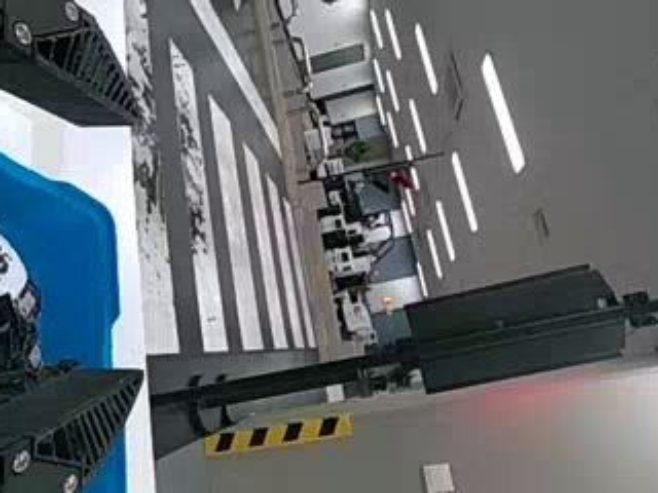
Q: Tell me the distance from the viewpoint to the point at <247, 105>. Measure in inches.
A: 214.2 inches
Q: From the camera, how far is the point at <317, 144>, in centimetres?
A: 806.9 centimetres
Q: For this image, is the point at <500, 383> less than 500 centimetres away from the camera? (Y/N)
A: Y
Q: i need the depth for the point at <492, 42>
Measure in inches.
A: 181.6 inches
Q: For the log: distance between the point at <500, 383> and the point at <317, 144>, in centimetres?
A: 635.3 centimetres
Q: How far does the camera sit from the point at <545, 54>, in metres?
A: 3.630 metres
